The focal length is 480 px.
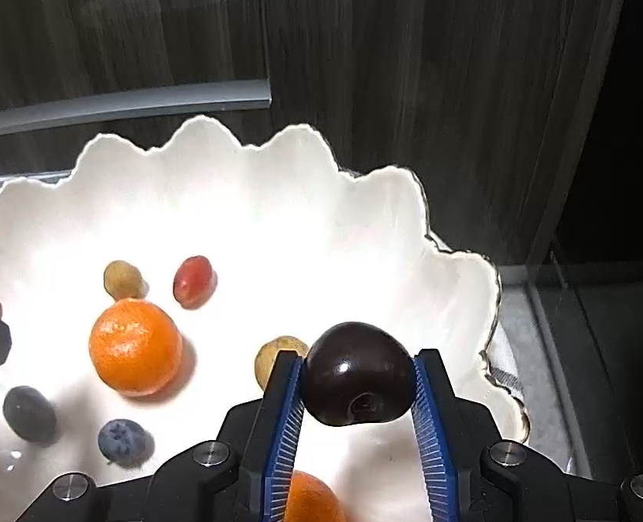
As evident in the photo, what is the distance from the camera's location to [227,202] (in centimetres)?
26.0

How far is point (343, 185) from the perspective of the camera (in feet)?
0.752

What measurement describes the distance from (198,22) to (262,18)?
0.075m

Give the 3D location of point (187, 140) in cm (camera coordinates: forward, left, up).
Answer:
(25.9, 7.7, 6.8)

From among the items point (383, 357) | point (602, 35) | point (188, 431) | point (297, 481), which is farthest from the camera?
point (602, 35)

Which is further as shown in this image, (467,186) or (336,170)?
(467,186)

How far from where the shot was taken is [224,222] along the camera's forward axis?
261 mm

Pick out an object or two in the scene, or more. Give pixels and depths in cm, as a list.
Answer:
- white bowl [274,214]: 25.1 cm

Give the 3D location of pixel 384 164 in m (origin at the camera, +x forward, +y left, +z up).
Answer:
(0.629, -0.084, 0.130)

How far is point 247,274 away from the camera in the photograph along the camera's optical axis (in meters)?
0.256

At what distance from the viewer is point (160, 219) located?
0.265 m

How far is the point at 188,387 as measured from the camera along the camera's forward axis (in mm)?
216

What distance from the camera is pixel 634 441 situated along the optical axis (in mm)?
442

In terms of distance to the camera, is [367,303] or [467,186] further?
[467,186]

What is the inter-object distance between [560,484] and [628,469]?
54.3 centimetres

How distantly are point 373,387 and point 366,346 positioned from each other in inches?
0.40

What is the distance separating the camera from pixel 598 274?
21.15 inches

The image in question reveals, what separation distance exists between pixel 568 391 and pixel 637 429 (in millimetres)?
187
